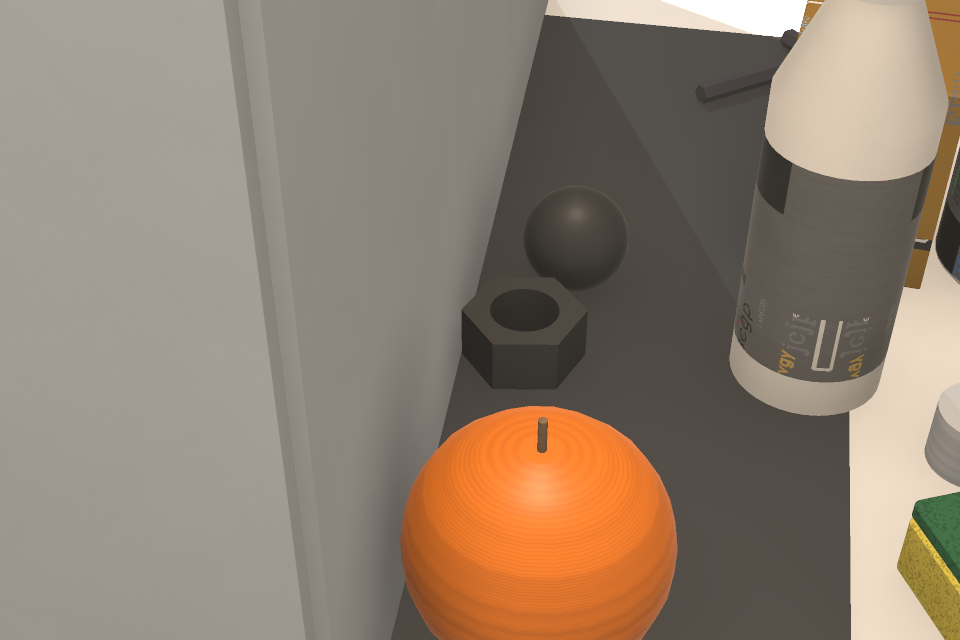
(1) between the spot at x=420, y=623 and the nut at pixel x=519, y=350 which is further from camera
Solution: nut at pixel x=519, y=350
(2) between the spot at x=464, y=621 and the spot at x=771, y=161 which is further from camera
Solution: spot at x=771, y=161
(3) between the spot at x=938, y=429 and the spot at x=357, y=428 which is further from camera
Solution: spot at x=938, y=429
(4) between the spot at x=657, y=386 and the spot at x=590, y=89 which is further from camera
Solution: spot at x=590, y=89
